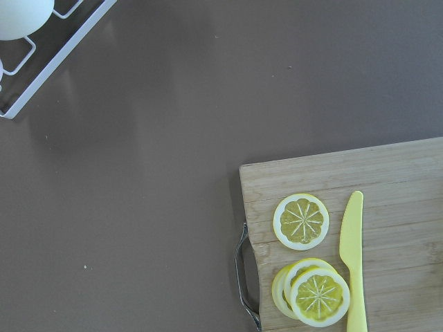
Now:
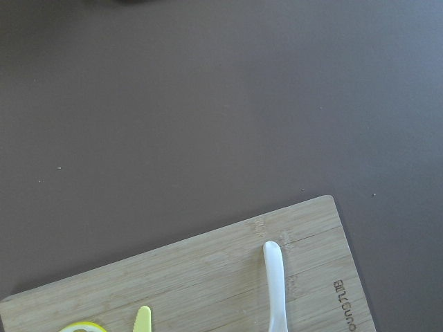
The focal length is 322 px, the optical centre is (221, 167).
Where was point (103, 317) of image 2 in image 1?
[321, 194]
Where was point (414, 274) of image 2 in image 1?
out of view
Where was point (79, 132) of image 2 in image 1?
[309, 37]
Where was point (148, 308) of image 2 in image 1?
[361, 193]
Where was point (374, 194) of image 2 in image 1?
out of view
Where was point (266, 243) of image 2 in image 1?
out of view
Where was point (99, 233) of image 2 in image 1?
[317, 127]
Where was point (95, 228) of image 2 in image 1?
[314, 122]
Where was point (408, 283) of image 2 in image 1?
out of view
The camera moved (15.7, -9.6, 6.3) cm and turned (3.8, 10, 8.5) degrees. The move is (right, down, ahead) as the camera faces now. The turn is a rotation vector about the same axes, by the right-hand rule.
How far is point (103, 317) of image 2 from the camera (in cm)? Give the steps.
In image 1: (321, 194)
Lens distortion: small
With the camera's turn undone = (321, 194) rotated by (-3.8, -10, -8.5) degrees = (267, 204)
Shift in x = 267 - 103 = 164 px
Pixels from centre = 267 - 221 = 46 px
Depth = (focal length × move right - pixels from centre × move ahead) / shift = (322 × 15.7 - 46 × 6.3) / 164 = (5055.4 - 289.8) / 164 = 4765.6 / 164 = 29.1 cm
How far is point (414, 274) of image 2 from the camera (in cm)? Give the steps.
In image 1: out of view, so can't triangulate
Estimated depth ≈ 35.2 cm
